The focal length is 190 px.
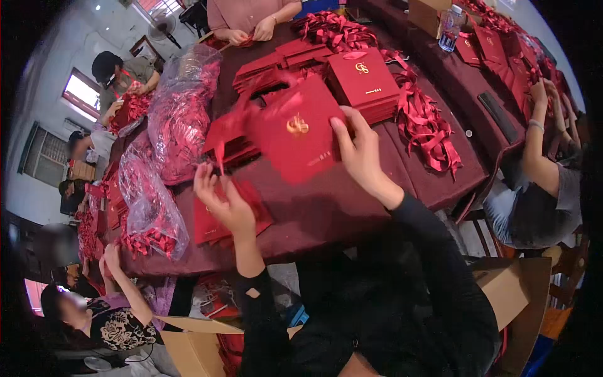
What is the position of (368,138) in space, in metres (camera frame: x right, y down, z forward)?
(0.098, -0.074, 0.262)

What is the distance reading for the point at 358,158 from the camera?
0.886 ft

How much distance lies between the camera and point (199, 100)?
52.7 cm

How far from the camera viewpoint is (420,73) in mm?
444

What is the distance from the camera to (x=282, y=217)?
446 mm

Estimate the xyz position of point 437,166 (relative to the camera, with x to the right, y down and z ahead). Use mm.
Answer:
(320, -54, 368)

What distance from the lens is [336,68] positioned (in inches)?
14.96

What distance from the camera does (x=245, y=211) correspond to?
0.285 meters

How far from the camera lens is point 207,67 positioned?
22.62 inches

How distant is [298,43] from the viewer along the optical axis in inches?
22.56

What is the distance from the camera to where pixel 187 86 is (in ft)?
1.673

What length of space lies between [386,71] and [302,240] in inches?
18.48

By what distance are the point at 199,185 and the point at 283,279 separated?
1.007m

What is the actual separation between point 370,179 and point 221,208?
0.229m

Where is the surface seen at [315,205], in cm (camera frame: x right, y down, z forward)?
(3.2, 3.8, 43.8)
